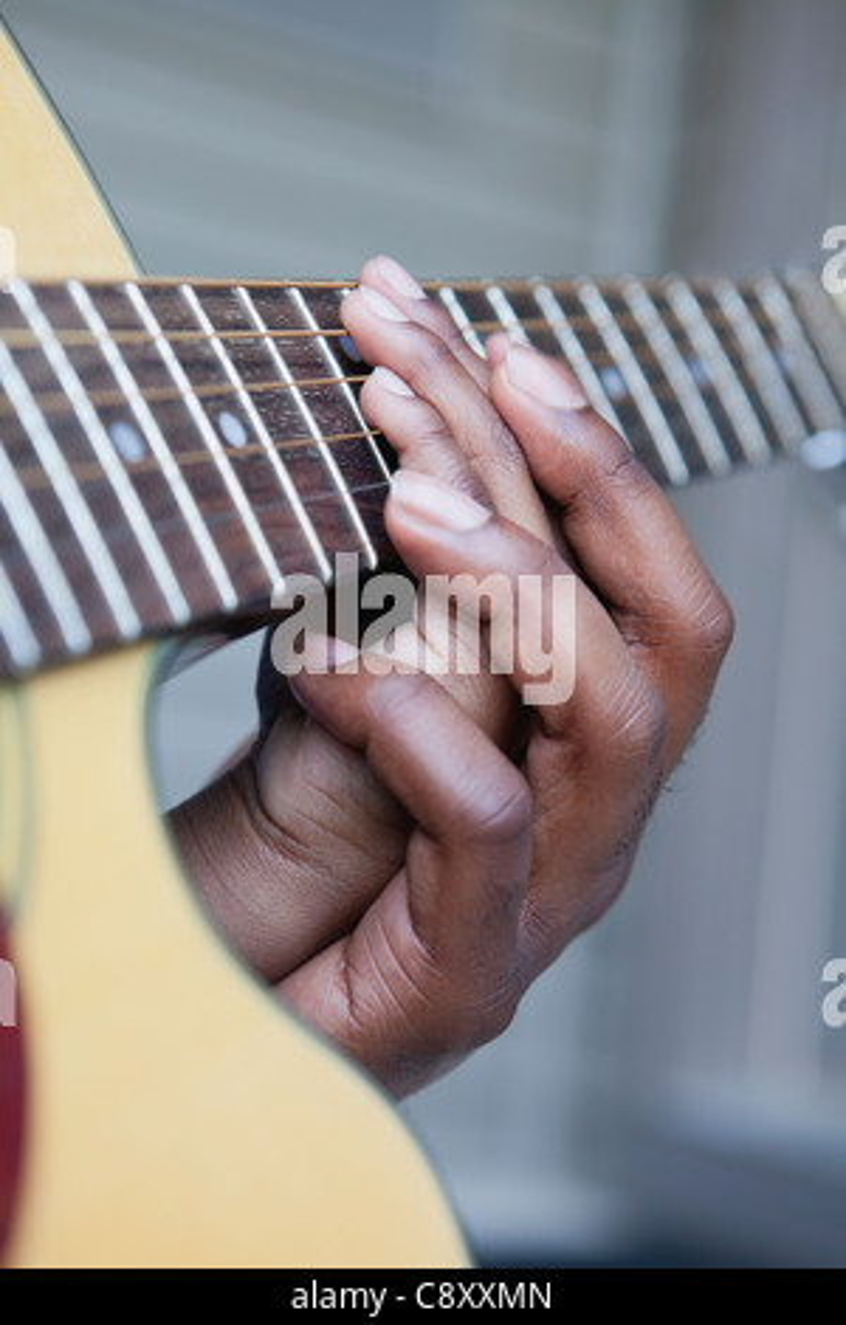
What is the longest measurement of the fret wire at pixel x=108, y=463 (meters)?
0.052

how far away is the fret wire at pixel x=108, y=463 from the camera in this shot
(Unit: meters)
0.330

